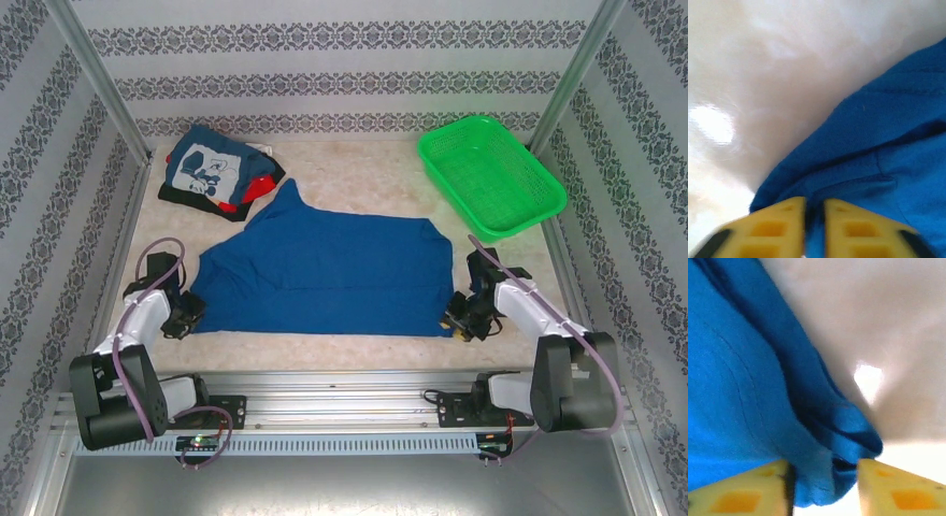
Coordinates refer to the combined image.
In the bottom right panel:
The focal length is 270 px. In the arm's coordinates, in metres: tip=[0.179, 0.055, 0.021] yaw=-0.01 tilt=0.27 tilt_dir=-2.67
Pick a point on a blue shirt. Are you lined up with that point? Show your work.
Blue shirt: pixel (838, 477)
Where the gripper would land: (826, 472)
Gap right in the picture ≈ 0.004 m
Gap up in the picture ≈ -0.003 m
Picture right, in the arm's axes = (cos(yaw), sin(yaw)) = (cos(-0.01), sin(-0.01)) = (1.000, -0.010)
Picture up, in the arm's axes = (-sin(yaw), cos(yaw)) = (0.010, 1.000)
Move = gap right × picture right + gap up × picture up = 0.004 × (1.000, -0.010) + (-0.003) × (0.010, 1.000) = (0.004, -0.003) m
New position = tip + move = (0.179, 0.055) + (0.004, -0.003) = (0.183, 0.052) m
Length of the move = √(0.004² + (-0.003)²) = 0.005 m
Lined up (within 0.02 m)? 0.005 < 0.02, so yes
